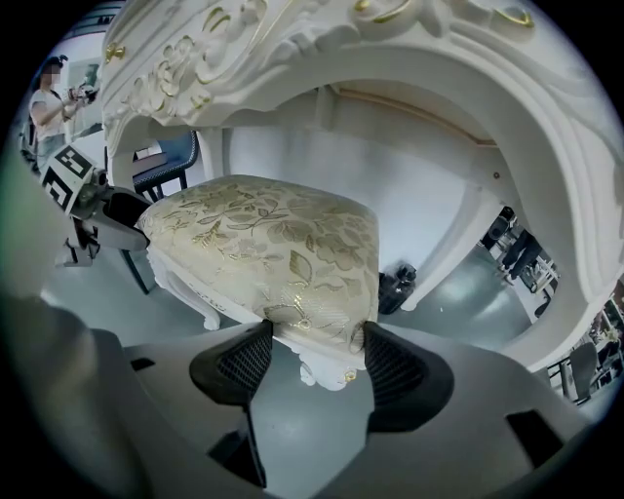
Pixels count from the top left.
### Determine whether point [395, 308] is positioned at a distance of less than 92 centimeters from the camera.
yes

